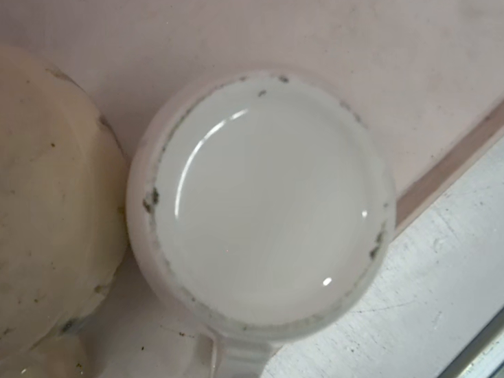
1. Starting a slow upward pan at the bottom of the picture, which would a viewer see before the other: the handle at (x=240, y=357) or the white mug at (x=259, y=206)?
the handle
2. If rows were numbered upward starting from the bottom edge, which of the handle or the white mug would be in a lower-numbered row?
the handle
